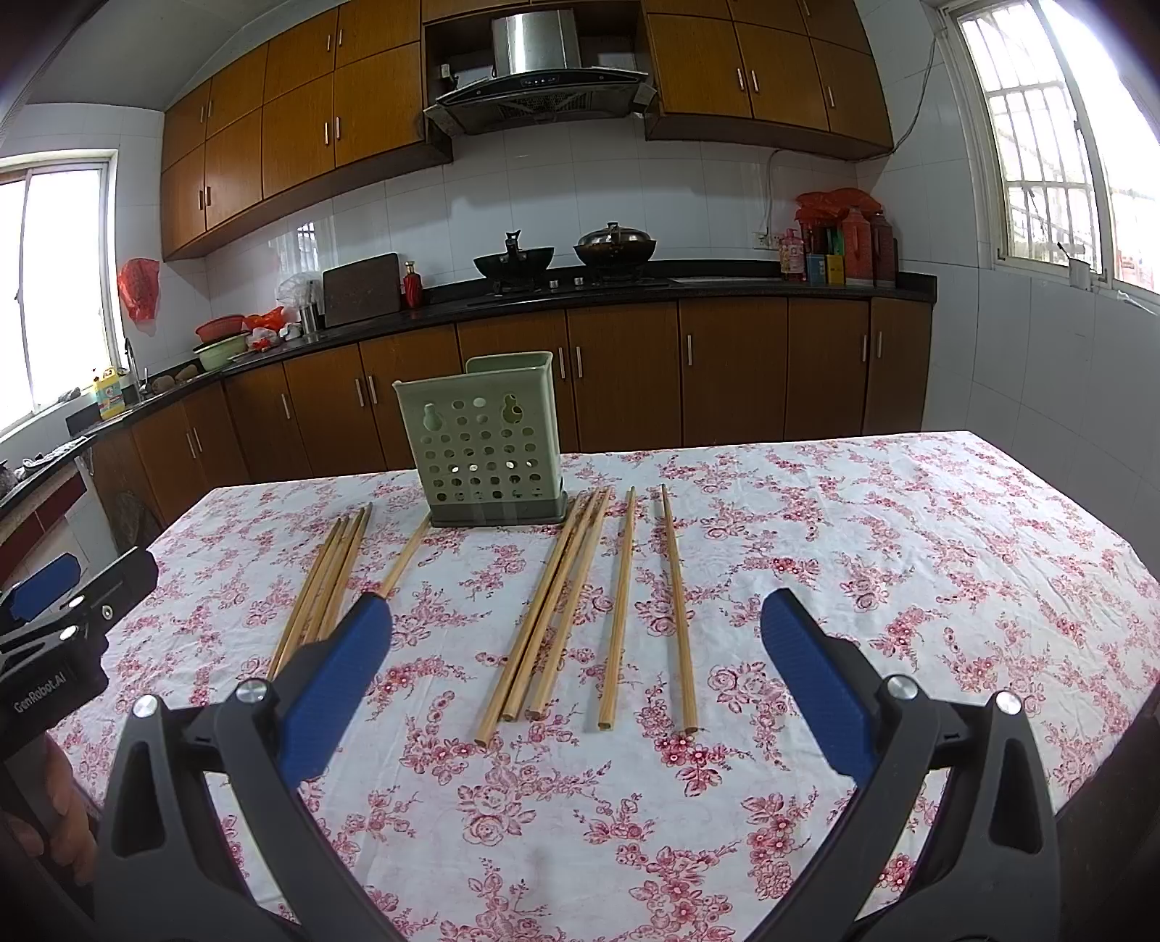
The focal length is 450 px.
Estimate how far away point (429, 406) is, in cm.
34.8
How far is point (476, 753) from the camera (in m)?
0.193
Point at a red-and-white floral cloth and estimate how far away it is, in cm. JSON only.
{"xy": [638, 822], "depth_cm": 15.2}
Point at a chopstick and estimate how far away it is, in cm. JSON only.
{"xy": [674, 557], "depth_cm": 32.6}
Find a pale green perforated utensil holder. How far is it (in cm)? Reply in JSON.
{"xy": [481, 430], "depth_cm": 35.8}
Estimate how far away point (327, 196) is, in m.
1.582
